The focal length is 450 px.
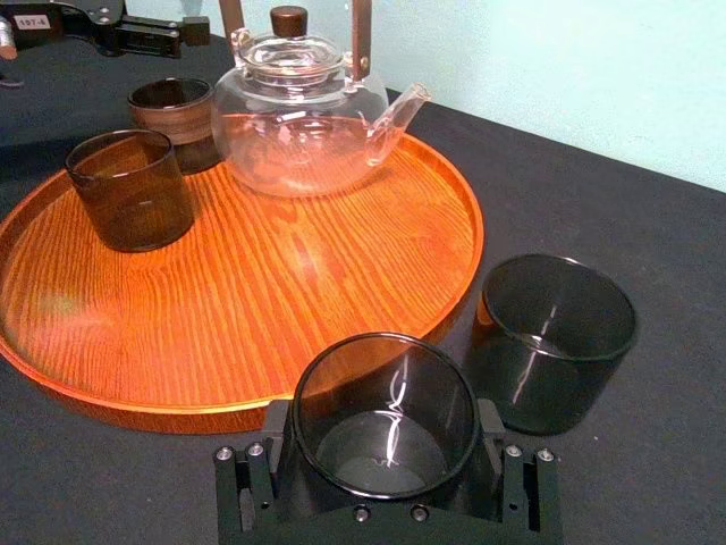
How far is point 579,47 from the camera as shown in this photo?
0.390 meters

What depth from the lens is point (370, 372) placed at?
190 millimetres

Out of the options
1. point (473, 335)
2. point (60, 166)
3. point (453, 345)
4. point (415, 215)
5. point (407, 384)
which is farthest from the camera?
point (60, 166)

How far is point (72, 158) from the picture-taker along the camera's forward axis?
0.282 metres

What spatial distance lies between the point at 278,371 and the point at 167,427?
0.057 metres

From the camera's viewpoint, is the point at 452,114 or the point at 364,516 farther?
the point at 452,114

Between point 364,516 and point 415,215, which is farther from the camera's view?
point 415,215

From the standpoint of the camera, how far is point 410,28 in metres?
0.489

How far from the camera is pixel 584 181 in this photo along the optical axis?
0.378 metres

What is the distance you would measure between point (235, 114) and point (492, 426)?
0.900 ft

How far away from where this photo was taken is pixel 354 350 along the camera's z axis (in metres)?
0.184

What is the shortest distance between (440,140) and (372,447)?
1.078 ft

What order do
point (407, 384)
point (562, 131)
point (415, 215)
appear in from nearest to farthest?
point (407, 384), point (415, 215), point (562, 131)

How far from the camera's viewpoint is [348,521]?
0.121 m

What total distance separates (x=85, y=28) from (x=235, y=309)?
223mm

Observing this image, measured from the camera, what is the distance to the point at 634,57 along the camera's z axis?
368mm

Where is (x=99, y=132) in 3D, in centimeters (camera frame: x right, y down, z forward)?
(-27.0, -14.9, 44.8)

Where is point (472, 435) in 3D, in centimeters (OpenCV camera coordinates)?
(3.8, 5.6, 15.9)

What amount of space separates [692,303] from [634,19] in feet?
0.785

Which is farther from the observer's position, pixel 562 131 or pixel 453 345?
pixel 562 131

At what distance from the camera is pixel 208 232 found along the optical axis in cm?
31.8

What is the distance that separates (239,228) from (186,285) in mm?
63

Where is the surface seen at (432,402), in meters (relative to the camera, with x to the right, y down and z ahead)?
(0.028, 0.051, 0.186)
